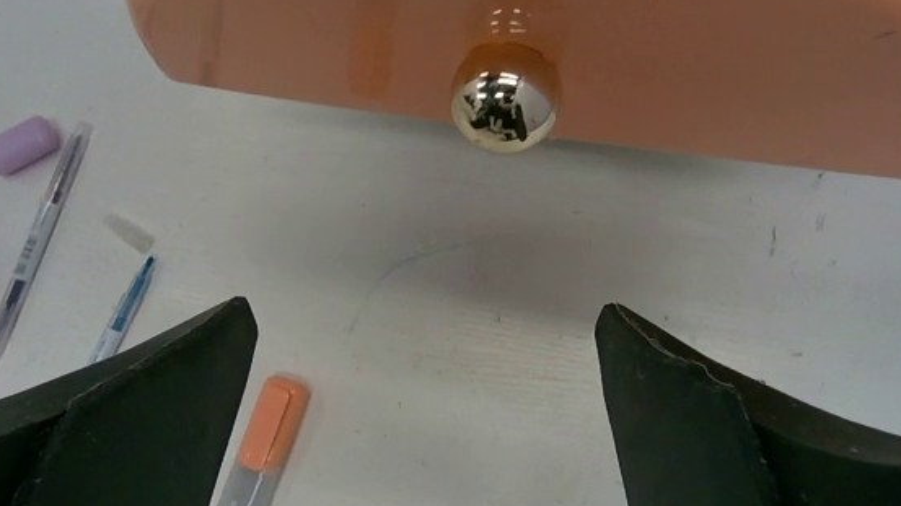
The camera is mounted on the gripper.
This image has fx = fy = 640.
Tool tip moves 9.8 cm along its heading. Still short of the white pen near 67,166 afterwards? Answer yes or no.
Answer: Yes
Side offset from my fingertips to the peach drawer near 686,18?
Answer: Right by 4.6 cm
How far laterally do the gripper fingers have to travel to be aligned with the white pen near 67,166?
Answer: Left by 22.8 cm
